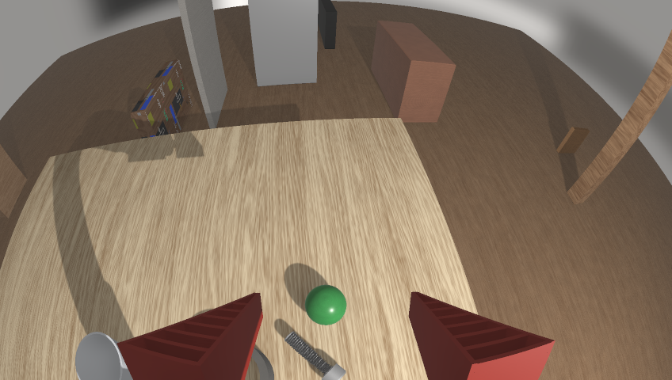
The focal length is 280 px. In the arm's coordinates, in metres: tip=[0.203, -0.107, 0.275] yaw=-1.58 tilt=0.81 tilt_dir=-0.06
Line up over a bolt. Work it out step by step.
Bolt: at (313, 358)
Going straight down, the gripper lands at: (325, 354)
Gap right in the image ≈ -0.016 m
Gap up in the image ≈ -0.008 m
Image right, in the arm's axes = (cos(yaw), sin(yaw)) = (cos(-1.58), sin(-1.58)) = (-0.009, -1.000)
Image up, in the arm's axes = (-sin(yaw), cos(yaw)) = (1.000, -0.009)
Move = gap right × image right + gap up × image up = -0.016 × (-0.009, -1.000) + (-0.008) × (1.000, -0.009) = (-0.008, 0.016) m
Goal = tip + move = (0.203, -0.107) + (-0.008, 0.016) = (0.195, -0.091) m
Distance to move = √((-0.008)² + 0.016²) = 0.018 m
Lined up already (within 0.02 m)? 0.018 < 0.02, so yes
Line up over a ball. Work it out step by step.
Ball: at (326, 305)
Going straight down, the gripper lands at: (325, 354)
Gap right in the image ≈ -0.001 m
Gap up in the image ≈ 0.060 m
Image right, in the arm's axes = (cos(yaw), sin(yaw)) = (cos(-1.58), sin(-1.58)) = (-0.009, -1.000)
Image up, in the arm's axes = (-sin(yaw), cos(yaw)) = (1.000, -0.009)
Move = gap right × image right + gap up × image up = -0.001 × (-0.009, -1.000) + 0.060 × (1.000, -0.009) = (0.060, 0.000) m
Goal = tip + move = (0.203, -0.107) + (0.060, 0.000) = (0.263, -0.107) m
Distance to move = √(0.060² + 0.000²) = 0.060 m
Lined up already (within 0.02 m)? 0.060 ≥ 0.02, so no
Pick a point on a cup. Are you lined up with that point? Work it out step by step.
Cup: at (100, 359)
Going straight down, the gripper lands at: (325, 354)
Gap right in the image ≈ -0.332 m
Gap up in the image ≈ -0.071 m
Image right, in the arm's axes = (cos(yaw), sin(yaw)) = (cos(-1.58), sin(-1.58)) = (-0.009, -1.000)
Image up, in the arm's axes = (-sin(yaw), cos(yaw)) = (1.000, -0.009)
Move = gap right × image right + gap up × image up = -0.332 × (-0.009, -1.000) + (-0.071) × (1.000, -0.009) = (-0.068, 0.333) m
Goal = tip + move = (0.203, -0.107) + (-0.068, 0.333) = (0.135, 0.226) m
Distance to move = √((-0.068)² + 0.333²) = 0.340 m
Lined up (within 0.02 m)? 0.340 ≥ 0.02, so no
